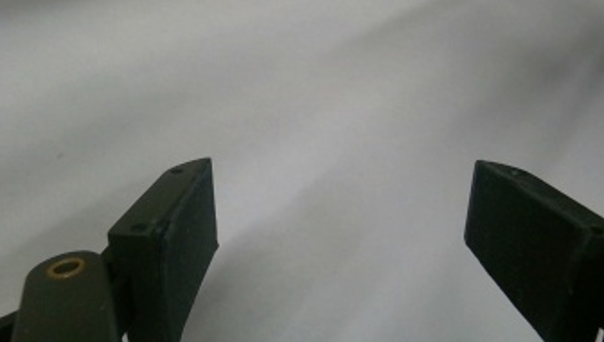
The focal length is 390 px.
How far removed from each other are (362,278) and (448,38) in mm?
172

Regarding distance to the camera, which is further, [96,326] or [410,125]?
[410,125]

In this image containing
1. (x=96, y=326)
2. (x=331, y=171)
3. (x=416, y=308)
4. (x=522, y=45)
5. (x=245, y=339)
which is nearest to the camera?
(x=96, y=326)

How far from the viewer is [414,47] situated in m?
0.223

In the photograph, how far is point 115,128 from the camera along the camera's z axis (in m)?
0.140

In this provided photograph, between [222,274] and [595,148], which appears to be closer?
[222,274]

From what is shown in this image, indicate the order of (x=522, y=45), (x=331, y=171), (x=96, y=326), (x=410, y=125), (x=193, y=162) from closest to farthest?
(x=96, y=326), (x=193, y=162), (x=331, y=171), (x=410, y=125), (x=522, y=45)

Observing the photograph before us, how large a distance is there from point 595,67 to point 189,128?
0.289 m

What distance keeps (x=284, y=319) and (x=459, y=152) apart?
11.8cm

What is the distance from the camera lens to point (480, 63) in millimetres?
235

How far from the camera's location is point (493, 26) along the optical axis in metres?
0.266

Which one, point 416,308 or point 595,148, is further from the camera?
point 595,148

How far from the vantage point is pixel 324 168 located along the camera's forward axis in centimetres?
15.8

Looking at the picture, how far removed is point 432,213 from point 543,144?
0.096 m

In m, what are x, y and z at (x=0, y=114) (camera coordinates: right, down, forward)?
(-0.101, -0.019, 0.130)

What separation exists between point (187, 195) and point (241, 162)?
7.0cm

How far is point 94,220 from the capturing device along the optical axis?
120 millimetres

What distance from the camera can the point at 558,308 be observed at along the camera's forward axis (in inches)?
2.83

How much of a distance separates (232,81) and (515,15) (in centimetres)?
23.1

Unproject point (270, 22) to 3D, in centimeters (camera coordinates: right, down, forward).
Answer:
(-1.6, -7.5, 19.8)

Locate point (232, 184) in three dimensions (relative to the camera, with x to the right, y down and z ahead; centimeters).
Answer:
(-2.5, 0.5, 14.2)

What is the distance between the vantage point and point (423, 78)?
21.0 cm

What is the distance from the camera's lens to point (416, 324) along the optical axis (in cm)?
13.2
